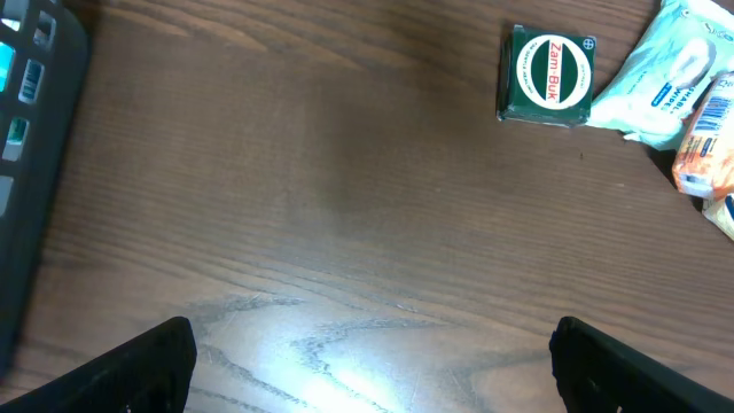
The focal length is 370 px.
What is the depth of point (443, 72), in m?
0.290
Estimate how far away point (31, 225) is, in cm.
25.4
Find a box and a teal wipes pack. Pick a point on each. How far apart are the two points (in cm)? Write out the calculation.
Box: pixel (546, 61), depth ≈ 26.3 cm
Teal wipes pack: pixel (681, 55), depth ≈ 26.3 cm
Offset in the image plane ≈ 9.7 cm
Depth offset = 26.3 - 26.3 = 0.0 cm
Total distance = √(offset in the image plane² + depth offset²) = √(9.7² + 0.0²) = 9.7 cm
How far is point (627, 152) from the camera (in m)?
0.291
